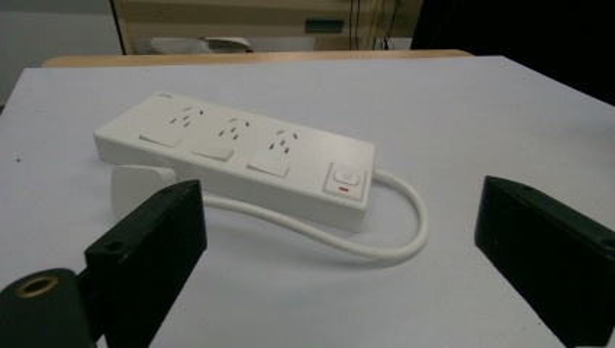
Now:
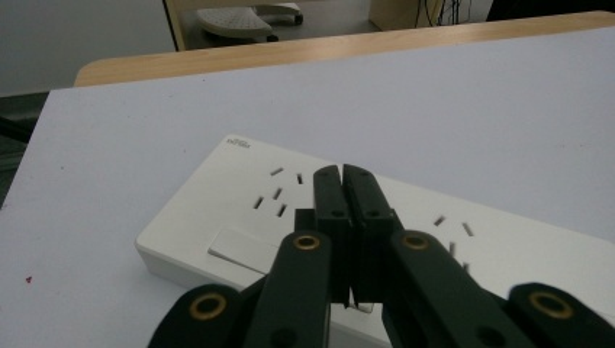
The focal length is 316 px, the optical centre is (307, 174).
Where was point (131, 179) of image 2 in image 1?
[89, 118]
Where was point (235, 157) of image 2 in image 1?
[162, 101]
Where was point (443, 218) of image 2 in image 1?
[283, 131]
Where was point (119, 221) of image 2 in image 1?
[80, 138]
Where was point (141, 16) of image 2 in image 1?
[94, 39]
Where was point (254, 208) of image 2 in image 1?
[170, 122]
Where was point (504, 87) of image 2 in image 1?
[361, 85]
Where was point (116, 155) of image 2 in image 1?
[78, 106]
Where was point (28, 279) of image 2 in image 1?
[18, 160]
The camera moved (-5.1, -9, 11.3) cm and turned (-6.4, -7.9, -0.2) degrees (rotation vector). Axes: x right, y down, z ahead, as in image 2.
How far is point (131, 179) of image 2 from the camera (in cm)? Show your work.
Match in image 1: (89, 118)
Lens distortion: small
Corrected for the turn = (89, 118) rotated by (6.4, 7.9, 0.2) degrees = (144, 86)
Shift in y = 86 - 179 = -93 px
Pixels from centre = 86 - 174 = -88 px
Depth = (focal length * move down - pixels from centre * move ahead) / shift = (316 * (-9) - (-88) * 11.3) / (-93) = (-2844 - (-994.4)) / (-93) = -1849.6 / (-93) = 19.9 cm
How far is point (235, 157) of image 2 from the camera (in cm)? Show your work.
Match in image 1: (162, 101)
Lens distortion: small
Corrected for the turn = (162, 101) rotated by (6.4, 7.9, 0.2) degrees = (209, 67)
Shift in y = 67 - 157 = -90 px
Pixels from centre = 67 - 174 = -107 px
Depth = (focal length * move down - pixels from centre * move ahead) / shift = (316 * (-9) - (-107) * 11.3) / (-90) = (-2844 - (-1209.1)) / (-90) = -1634.9 / (-90) = 18.2 cm
